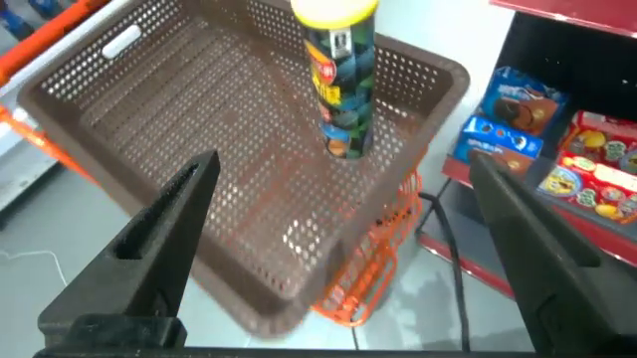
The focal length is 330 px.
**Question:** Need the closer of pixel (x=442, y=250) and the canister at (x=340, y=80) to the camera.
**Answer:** The canister at (x=340, y=80)

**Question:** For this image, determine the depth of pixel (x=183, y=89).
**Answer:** 53.7 centimetres

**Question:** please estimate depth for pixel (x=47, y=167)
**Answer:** 146.8 centimetres

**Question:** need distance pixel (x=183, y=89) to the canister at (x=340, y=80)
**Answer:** 34.4 centimetres

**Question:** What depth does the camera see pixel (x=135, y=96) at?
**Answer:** 53.7 centimetres

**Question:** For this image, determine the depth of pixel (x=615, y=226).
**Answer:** 60.2 centimetres

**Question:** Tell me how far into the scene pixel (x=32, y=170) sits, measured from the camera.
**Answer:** 142.4 centimetres

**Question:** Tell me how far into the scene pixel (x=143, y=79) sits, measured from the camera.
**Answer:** 55.2 centimetres

